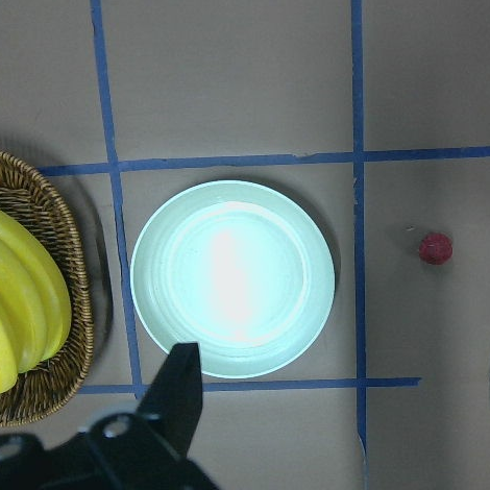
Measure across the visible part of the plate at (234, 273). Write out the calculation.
Physical size: about 19.7 cm
Opposite edges: (144, 228), (322, 327)
Size in pixels = sqrt((322 - 144)^2 + (327 - 228)^2) = 204 px
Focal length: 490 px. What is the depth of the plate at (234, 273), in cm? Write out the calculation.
Distance = focal length * physical size / size in pixels = 490 * 19.7 / 204 = 47.3 cm
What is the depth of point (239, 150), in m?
0.469
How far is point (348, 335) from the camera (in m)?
0.505
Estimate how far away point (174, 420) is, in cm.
11.7
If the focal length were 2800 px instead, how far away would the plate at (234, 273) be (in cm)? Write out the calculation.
Distance = focal length * physical size / size in pixels = 2800 * 19.7 / 204 = 270.4 cm
